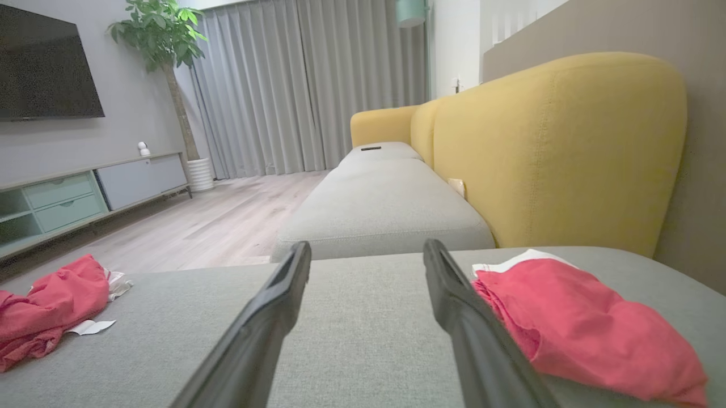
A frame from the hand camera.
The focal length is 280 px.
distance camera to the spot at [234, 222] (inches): 78.6
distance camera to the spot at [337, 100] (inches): 141.2
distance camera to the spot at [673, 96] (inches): 18.3
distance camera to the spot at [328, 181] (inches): 48.1
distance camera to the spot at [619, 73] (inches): 18.6
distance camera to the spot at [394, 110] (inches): 110.6
